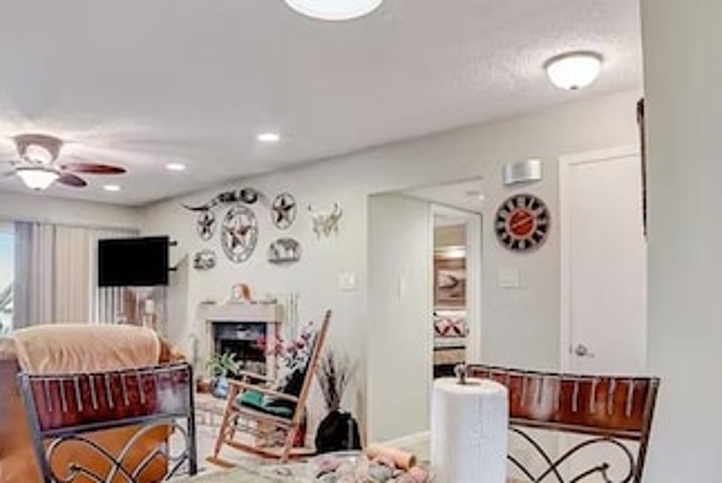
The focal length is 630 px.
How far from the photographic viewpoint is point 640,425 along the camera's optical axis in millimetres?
1644

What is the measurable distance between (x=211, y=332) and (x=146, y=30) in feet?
12.9

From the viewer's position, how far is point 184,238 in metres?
6.68

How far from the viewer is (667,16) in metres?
2.31

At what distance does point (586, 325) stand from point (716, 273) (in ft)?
5.08

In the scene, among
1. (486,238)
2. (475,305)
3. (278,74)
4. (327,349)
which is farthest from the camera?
(475,305)

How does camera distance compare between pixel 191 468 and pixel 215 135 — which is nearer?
pixel 191 468

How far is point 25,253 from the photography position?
21.5 ft

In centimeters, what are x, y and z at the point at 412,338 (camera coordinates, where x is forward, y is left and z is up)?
(531, -42, -84)

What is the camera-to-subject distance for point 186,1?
2512 mm

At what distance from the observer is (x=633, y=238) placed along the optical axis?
11.6 ft

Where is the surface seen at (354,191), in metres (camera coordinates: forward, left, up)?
(5.05, 0.08, 0.38)

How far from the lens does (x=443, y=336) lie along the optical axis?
6.64 meters

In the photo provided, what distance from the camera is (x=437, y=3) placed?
2.60m

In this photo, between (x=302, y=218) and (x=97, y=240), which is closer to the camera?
(x=302, y=218)

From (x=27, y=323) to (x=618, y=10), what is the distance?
6.21 meters

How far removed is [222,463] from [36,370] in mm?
2020

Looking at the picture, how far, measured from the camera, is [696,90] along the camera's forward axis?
2220mm

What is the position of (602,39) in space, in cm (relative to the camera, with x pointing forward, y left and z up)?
(297, -105, 88)

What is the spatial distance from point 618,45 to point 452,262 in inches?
193

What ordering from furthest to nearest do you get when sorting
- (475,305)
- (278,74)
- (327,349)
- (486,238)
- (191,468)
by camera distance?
(475,305)
(327,349)
(486,238)
(278,74)
(191,468)

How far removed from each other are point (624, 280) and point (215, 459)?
2891mm
